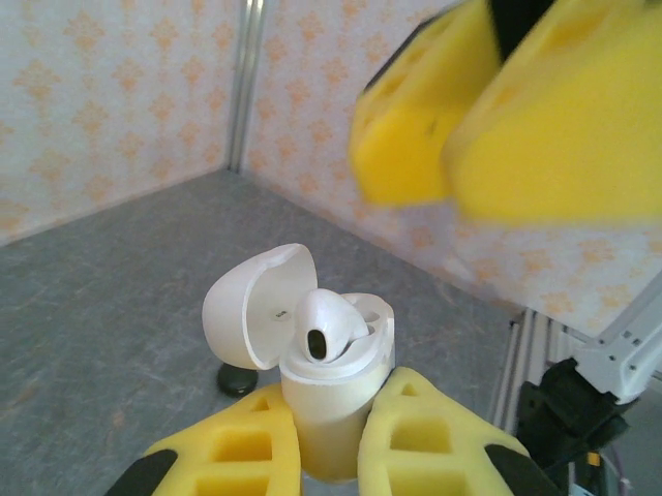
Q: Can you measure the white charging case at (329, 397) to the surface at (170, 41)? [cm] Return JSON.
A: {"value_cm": 78.6}
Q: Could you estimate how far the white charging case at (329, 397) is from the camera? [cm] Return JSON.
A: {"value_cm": 7.4}
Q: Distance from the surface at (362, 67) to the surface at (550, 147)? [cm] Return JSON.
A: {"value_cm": 78.1}
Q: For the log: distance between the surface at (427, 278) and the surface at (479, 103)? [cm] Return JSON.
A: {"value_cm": 75.0}
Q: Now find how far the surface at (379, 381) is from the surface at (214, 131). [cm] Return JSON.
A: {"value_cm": 91.2}
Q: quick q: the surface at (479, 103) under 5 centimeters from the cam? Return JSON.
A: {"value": false}
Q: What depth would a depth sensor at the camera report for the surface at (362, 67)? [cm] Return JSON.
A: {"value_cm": 76.9}
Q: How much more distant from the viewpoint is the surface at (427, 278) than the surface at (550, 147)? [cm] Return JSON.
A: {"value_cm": 73.2}
